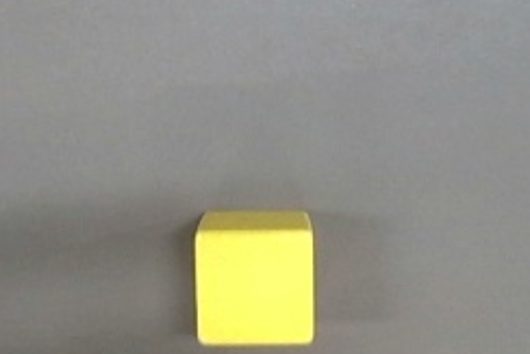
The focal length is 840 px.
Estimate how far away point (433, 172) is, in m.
0.394
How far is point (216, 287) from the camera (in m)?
0.353
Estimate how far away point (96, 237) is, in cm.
40.0
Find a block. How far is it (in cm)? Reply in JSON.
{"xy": [253, 276], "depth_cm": 35.2}
